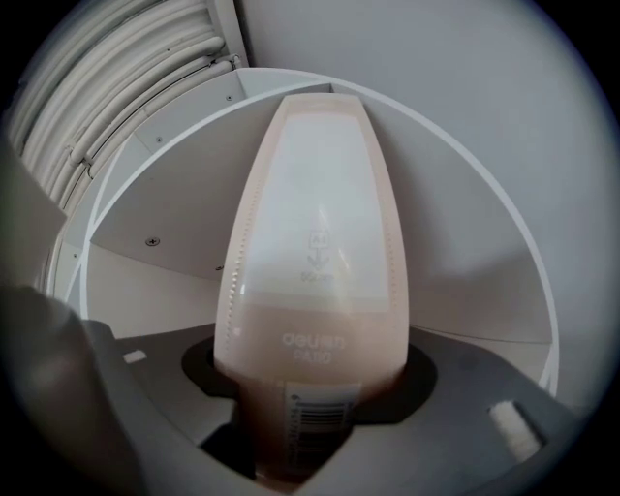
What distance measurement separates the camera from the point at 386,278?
0.074m

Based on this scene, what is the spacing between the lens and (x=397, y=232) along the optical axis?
0.083m

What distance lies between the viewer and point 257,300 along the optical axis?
72 millimetres

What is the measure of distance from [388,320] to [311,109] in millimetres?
185

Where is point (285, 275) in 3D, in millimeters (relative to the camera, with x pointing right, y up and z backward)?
(-13, -16, -76)

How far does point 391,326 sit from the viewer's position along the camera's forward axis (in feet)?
0.216

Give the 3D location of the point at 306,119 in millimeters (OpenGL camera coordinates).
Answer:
(-4, 117, -110)

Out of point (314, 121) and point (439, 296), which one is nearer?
point (314, 121)

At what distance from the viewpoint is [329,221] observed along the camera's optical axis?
85mm

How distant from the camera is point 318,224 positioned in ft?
0.278

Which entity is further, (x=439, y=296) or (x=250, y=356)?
(x=439, y=296)

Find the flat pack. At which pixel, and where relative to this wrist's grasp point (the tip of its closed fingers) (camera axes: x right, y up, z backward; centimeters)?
(315, 241), offset (1.0, 5.6, 2.5)

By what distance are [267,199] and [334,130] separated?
0.086 m

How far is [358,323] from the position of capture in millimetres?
67

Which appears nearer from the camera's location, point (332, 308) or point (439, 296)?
point (332, 308)

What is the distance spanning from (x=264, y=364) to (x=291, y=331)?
0.023 meters

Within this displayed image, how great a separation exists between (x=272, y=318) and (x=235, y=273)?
0.105ft

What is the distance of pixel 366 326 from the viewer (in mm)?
66
